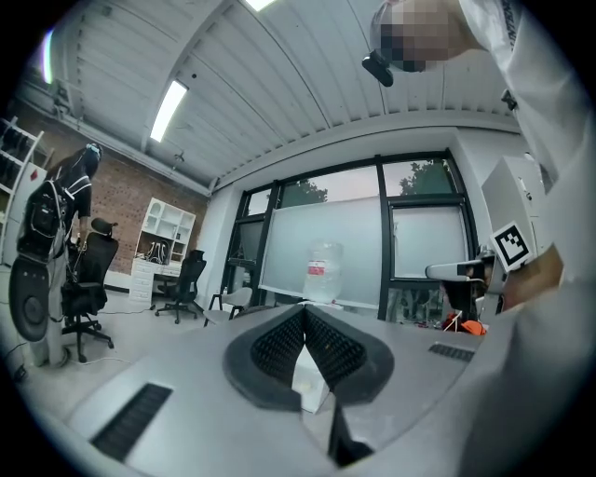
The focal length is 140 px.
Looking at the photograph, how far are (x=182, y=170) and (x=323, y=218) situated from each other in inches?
138.74

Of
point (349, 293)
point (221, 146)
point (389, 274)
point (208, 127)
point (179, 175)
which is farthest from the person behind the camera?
point (179, 175)

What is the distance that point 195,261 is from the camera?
181.9 cm

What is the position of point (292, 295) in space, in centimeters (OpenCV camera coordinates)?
(-9.8, 79.0, 172.4)

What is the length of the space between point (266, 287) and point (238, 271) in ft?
2.867

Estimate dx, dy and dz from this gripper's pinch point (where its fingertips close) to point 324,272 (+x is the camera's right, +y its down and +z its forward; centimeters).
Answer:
(15.6, 20.3, 81.6)

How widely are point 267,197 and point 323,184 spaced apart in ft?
3.795

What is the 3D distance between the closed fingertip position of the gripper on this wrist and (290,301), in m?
1.887

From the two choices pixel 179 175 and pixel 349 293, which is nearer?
pixel 349 293

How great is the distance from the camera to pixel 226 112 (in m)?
1.393

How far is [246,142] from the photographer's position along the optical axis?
76.40 inches

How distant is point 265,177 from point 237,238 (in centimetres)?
132.5

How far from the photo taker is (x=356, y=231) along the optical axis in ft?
5.039

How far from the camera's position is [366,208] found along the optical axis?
1.543 metres

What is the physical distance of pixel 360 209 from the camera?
1575mm

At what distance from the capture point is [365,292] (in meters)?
1.303

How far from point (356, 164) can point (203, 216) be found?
11.602 feet

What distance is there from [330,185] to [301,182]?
0.545 m

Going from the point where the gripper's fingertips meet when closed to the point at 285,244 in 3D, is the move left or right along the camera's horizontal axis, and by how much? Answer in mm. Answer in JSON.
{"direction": "left", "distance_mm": 225}

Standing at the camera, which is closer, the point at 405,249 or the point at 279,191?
the point at 405,249

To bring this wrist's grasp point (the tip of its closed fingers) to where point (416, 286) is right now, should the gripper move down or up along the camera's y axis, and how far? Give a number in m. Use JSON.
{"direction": "down", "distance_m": 0.412}

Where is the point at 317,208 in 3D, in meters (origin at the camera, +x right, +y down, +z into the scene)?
(0.229, -0.370, 1.901)

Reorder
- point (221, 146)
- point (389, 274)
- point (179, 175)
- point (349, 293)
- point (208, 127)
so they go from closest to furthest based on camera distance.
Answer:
point (389, 274), point (349, 293), point (208, 127), point (221, 146), point (179, 175)

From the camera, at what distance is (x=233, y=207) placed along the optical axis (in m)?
2.707

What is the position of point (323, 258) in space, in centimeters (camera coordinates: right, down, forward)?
(16.1, 16.4, 95.7)

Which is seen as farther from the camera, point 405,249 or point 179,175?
point 179,175

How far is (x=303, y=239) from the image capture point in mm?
1871
